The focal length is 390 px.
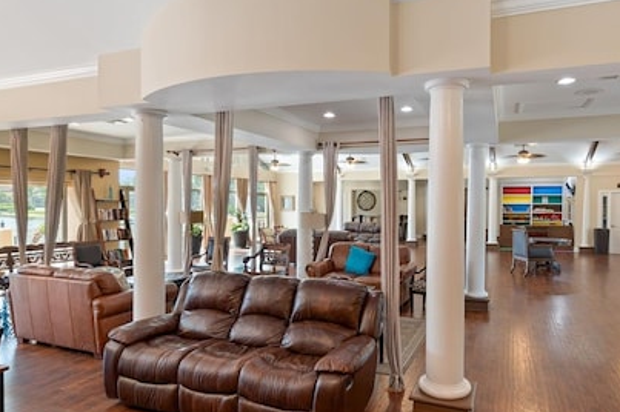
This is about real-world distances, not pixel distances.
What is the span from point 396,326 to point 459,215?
4.06ft

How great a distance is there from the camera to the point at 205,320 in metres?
3.78

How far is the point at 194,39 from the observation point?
9.73 feet

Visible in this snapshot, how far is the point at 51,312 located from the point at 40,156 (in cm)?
507

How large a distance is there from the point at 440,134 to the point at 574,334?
144 inches

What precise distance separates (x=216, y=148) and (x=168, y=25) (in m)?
1.86

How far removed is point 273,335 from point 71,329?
2536mm

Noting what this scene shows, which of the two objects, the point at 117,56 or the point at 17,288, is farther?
the point at 17,288

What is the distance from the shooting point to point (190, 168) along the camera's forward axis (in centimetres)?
832

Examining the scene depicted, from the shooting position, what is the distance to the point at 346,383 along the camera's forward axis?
8.70 feet

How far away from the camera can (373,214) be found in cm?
1723

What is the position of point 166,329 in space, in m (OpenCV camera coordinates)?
(-1.24, 1.11, 3.77)

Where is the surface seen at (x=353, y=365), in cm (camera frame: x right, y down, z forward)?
(33, 111, 273)

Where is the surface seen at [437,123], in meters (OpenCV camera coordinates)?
(0.98, -0.62, 2.79)

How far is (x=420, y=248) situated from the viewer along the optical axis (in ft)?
43.0

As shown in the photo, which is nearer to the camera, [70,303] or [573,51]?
[573,51]

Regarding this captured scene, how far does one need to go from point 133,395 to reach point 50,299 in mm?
2083

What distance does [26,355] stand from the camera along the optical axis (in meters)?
4.68

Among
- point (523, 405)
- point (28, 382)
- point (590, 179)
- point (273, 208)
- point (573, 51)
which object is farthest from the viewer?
point (273, 208)

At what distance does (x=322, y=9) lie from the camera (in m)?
2.61

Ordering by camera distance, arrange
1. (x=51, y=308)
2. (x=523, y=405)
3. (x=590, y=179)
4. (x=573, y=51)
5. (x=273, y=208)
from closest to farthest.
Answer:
(x=573, y=51) < (x=523, y=405) < (x=51, y=308) < (x=590, y=179) < (x=273, y=208)

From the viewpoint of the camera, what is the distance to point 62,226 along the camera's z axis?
9.20 meters
